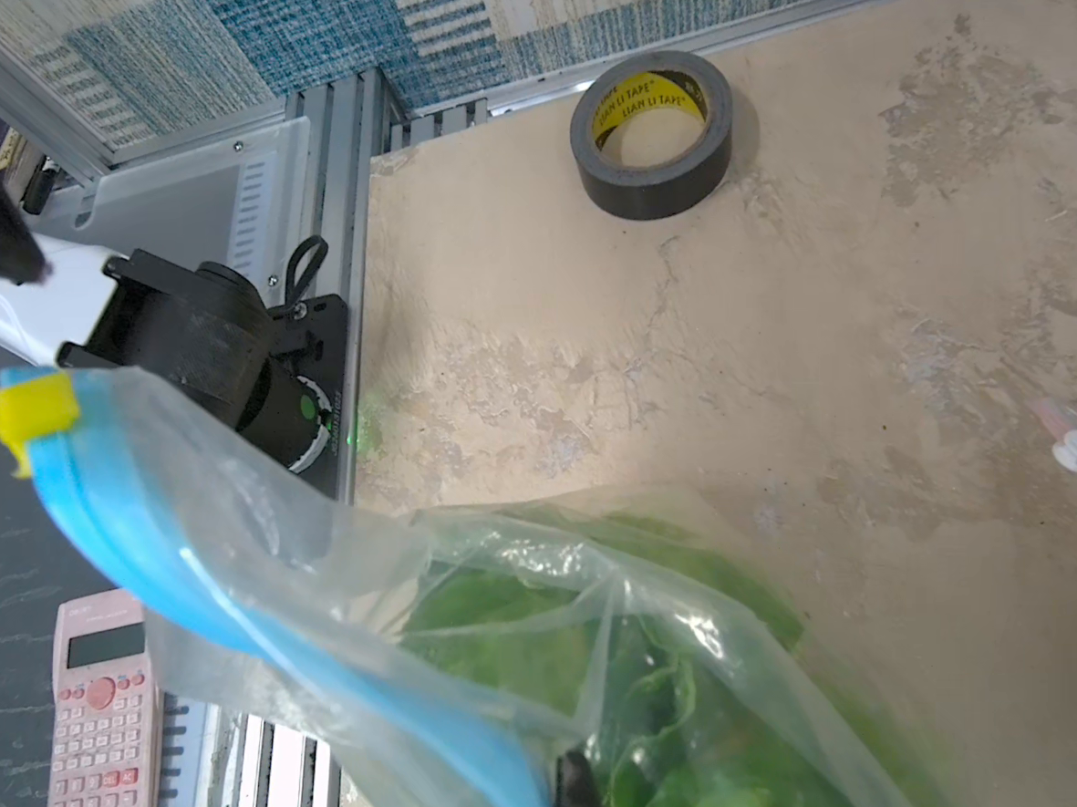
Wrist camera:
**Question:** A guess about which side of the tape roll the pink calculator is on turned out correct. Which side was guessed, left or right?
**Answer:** left

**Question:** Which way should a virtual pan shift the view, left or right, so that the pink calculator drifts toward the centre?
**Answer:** left

